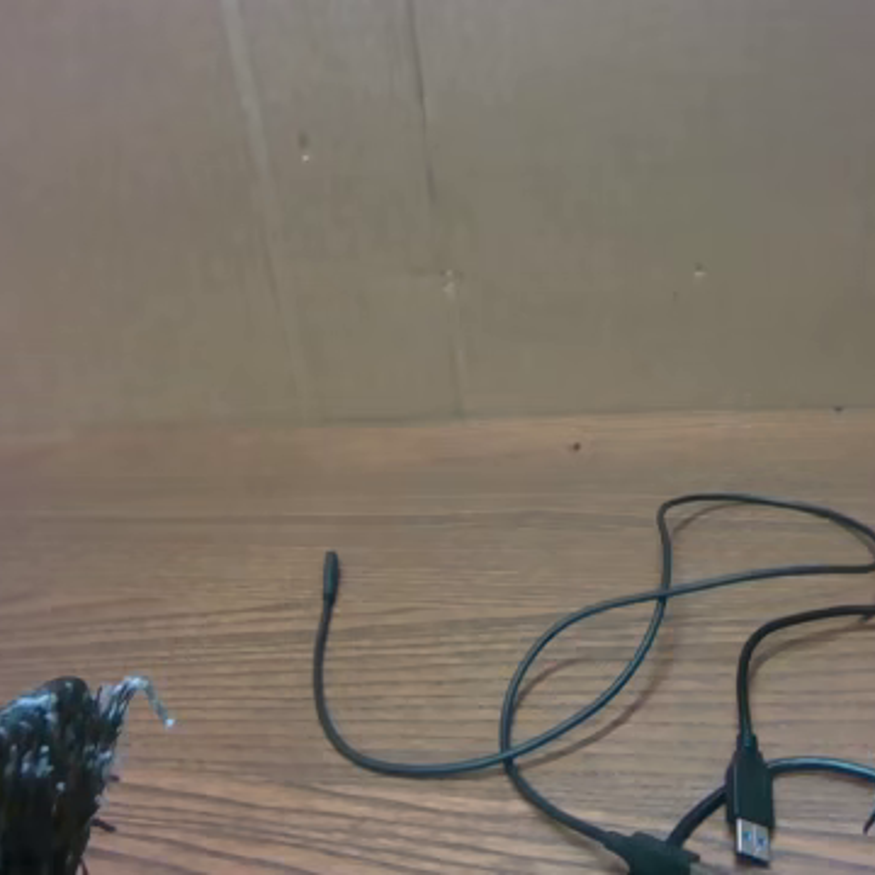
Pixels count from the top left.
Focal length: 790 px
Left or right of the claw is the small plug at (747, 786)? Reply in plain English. Hmm, right.
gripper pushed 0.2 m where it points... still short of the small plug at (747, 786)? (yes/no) no
